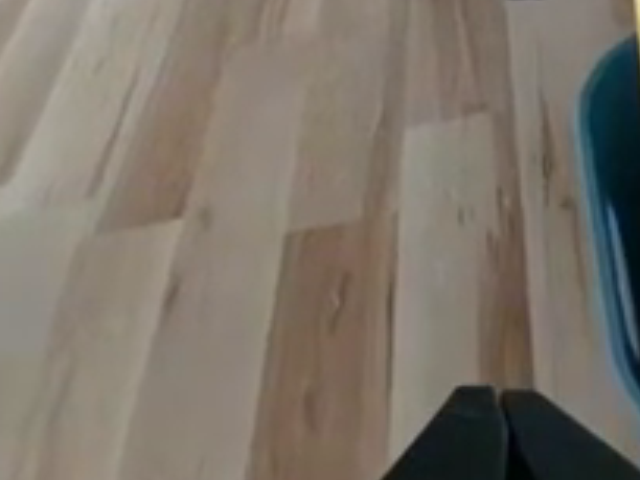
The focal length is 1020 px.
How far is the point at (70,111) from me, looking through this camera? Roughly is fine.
It's 49 cm away.
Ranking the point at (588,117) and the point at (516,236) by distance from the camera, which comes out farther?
I think the point at (516,236).
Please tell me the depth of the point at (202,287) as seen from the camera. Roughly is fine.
Approximately 37 cm.
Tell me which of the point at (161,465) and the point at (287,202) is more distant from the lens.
The point at (287,202).
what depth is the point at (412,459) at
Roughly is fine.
About 9 cm.
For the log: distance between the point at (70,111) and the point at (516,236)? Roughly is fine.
That's roughly 24 cm.
